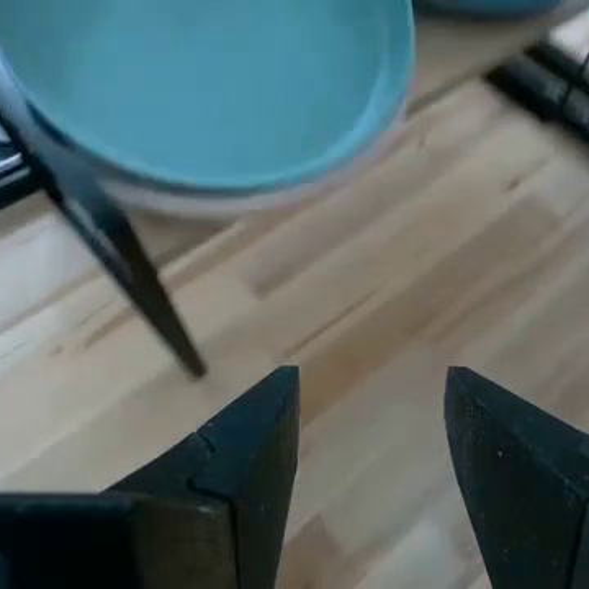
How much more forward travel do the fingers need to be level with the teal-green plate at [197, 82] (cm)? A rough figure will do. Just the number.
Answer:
18
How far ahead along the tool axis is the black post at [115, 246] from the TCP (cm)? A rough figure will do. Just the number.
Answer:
10
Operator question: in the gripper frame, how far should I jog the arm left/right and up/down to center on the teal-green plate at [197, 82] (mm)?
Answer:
left by 75 and up by 67
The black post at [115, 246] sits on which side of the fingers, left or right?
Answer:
left
